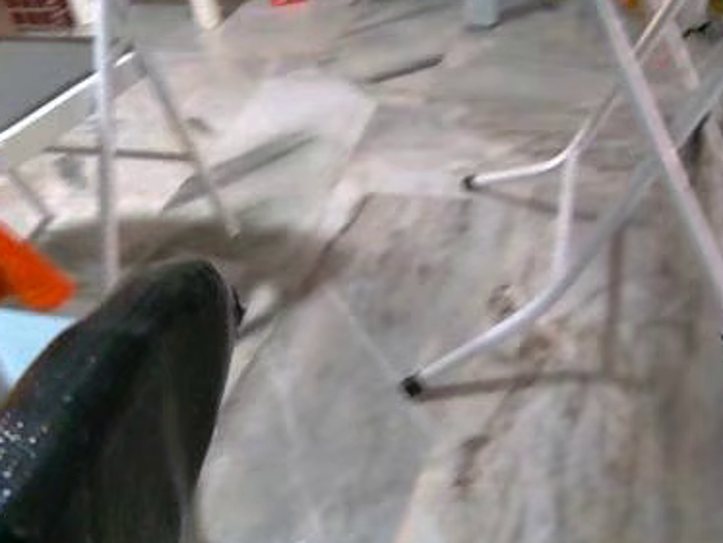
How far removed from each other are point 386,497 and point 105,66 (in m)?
0.650

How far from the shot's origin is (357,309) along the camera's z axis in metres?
1.225

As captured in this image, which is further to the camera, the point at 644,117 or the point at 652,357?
the point at 652,357

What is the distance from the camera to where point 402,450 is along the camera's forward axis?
100.8cm

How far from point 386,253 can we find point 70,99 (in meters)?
0.552

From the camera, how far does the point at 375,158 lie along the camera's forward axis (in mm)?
1554

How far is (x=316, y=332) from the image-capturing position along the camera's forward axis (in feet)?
3.935

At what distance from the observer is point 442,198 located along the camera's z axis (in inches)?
55.77

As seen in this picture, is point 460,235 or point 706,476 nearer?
point 706,476

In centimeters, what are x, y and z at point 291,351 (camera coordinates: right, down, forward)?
(-10.2, 12.0, 117.5)

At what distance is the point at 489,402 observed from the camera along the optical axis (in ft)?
3.434

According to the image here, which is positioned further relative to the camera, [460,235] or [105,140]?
[460,235]

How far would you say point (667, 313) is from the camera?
112.1 cm

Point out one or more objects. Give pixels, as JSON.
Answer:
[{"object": "table legs", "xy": [644, 150]}]

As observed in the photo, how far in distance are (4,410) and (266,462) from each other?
994mm

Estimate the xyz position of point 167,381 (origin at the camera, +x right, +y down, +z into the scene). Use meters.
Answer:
(-0.019, 0.011, 0.079)

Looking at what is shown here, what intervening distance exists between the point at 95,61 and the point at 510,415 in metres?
0.710

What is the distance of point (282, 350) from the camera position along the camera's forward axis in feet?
3.875
